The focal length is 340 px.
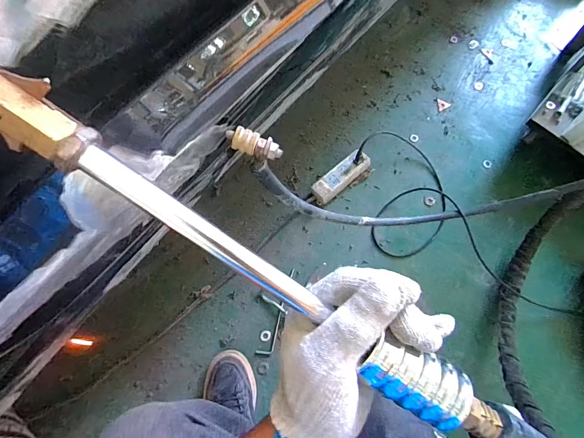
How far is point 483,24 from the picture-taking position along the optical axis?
104.6 centimetres

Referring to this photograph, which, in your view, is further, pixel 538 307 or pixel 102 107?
pixel 538 307

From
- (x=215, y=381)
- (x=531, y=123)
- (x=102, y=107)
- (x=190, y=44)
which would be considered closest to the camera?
(x=102, y=107)

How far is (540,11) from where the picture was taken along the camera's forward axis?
41.77 inches

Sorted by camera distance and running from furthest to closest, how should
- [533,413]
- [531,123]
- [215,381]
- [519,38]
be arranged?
1. [519,38]
2. [531,123]
3. [215,381]
4. [533,413]

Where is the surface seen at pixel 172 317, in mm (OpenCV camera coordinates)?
(-276, 232, 834)

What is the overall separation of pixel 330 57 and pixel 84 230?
0.34 m

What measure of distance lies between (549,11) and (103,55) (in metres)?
1.44

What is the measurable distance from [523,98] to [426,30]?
1.218ft

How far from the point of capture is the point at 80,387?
0.77 m

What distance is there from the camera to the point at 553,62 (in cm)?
99.2

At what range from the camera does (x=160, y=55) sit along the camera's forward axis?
0.847 ft

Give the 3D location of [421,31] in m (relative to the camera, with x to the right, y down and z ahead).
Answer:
(0.417, -0.600, 1.042)

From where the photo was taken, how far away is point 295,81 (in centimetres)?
40.7

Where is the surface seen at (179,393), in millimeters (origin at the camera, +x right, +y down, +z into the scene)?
(-242, 383, 779)

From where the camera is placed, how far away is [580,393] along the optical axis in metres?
0.71

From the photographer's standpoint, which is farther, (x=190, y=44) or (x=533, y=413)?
(x=533, y=413)

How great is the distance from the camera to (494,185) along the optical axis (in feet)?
2.87

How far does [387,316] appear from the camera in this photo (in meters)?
0.19

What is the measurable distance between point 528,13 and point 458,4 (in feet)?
0.79

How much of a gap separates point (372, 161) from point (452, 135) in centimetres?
25.8

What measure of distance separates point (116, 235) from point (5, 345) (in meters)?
0.12

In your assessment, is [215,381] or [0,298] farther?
[215,381]
